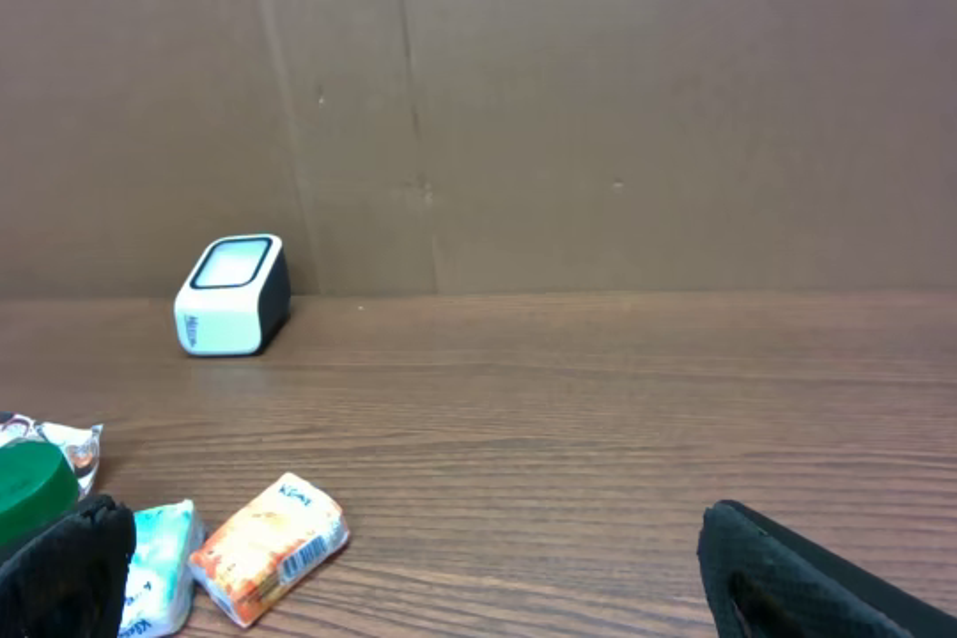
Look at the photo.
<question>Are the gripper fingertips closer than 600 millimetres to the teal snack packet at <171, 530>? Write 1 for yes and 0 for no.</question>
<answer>1</answer>
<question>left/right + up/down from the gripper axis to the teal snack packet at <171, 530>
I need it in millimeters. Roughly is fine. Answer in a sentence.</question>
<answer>Move the gripper 145 millimetres to the left and 171 millimetres down.</answer>
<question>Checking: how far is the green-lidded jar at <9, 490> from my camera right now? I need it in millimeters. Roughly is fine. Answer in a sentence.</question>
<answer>The distance from the camera to the green-lidded jar at <9, 490> is 283 millimetres.</answer>
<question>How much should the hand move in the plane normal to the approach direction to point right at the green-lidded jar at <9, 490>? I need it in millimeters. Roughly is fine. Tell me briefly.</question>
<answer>Go 208 millimetres to the left and 125 millimetres down.</answer>
